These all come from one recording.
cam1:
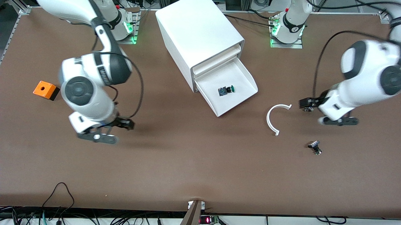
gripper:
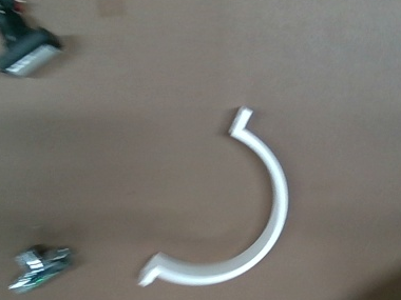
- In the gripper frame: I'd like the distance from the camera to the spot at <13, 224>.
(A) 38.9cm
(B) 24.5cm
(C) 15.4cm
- A
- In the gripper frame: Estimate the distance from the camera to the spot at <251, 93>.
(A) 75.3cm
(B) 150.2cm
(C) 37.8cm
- C
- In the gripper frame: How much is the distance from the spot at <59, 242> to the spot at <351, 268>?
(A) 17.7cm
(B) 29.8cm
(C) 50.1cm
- B
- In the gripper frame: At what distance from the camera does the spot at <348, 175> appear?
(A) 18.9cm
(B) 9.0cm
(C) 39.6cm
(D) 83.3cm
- C
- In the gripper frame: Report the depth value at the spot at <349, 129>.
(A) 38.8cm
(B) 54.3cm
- A
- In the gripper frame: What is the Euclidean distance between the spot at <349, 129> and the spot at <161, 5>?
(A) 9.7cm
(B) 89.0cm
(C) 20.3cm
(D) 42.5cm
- C
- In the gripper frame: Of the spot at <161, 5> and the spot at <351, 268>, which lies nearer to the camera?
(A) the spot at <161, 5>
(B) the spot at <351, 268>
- A
